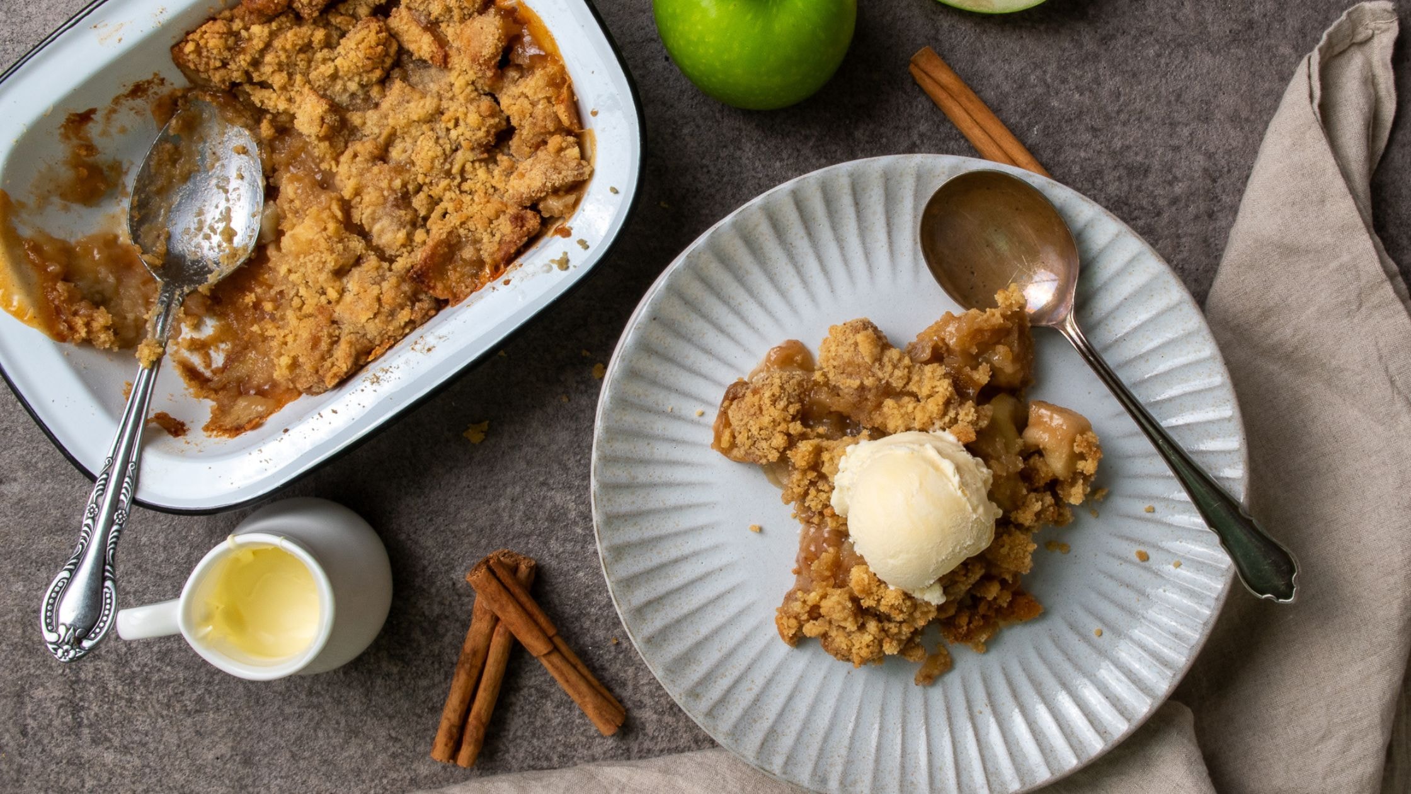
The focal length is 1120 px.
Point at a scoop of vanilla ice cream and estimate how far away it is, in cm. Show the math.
Pixel: (914, 507)
Edge pixels: (865, 441), (959, 564)
Size in the image = sqrt((959 - 865)**2 + (564 - 441)**2) = 155 px
Physical size ~ 4.9 cm
Depth = focal length * physical size / size in the image = 1120 * 4.9 / 155 = 35.4 cm
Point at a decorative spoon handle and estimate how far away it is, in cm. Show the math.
Pixel: (102, 523)
Edge pixels: (62, 658), (172, 291)
Size in the image = sqrt((172 - 62)**2 + (658 - 291)**2) = 383 px
Physical size ~ 13.0 cm
Depth = focal length * physical size / size in the image = 1120 * 13.0 / 383 = 38.0 cm
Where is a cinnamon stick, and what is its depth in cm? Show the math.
Pixel: (490, 677)
Edge pixels: (465, 765), (526, 558)
Size in the image = sqrt((526 - 465)**2 + (765 - 558)**2) = 216 px
Physical size ~ 8.3 cm
Depth = focal length * physical size / size in the image = 1120 * 8.3 / 216 = 43.0 cm
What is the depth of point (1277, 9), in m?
0.436
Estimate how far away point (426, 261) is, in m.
0.400
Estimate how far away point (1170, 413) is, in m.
0.384
